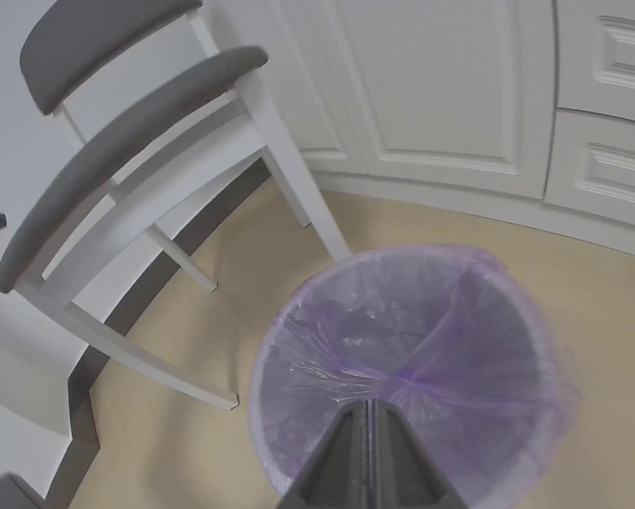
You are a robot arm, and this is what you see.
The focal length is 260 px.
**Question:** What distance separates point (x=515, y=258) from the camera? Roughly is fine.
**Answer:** 41cm

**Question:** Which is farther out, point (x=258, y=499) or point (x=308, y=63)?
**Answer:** Point (x=308, y=63)

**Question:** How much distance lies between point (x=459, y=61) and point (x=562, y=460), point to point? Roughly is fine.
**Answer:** 58cm

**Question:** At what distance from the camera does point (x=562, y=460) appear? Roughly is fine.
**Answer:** 18cm

